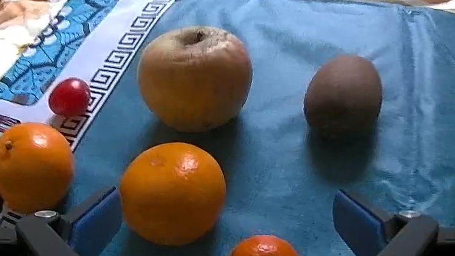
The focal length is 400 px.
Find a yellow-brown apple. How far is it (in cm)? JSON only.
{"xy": [194, 79], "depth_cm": 22.9}
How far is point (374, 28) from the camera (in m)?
0.314
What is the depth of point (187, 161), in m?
0.200
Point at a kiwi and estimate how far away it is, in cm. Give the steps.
Pixel: (342, 96)
Edges: (305, 92), (381, 103)
Size in the image = sqrt((381 - 305)^2 + (103 - 92)^2) = 77 px
Actual size ≈ 4.8 cm
Depth = focal length * actual size / size in the image = 400 * 4.8 / 77 = 24.9 cm
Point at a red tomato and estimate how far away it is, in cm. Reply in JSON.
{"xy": [70, 96], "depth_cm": 28.1}
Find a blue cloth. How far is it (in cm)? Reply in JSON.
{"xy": [406, 48], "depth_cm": 29.2}
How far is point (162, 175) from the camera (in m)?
0.194
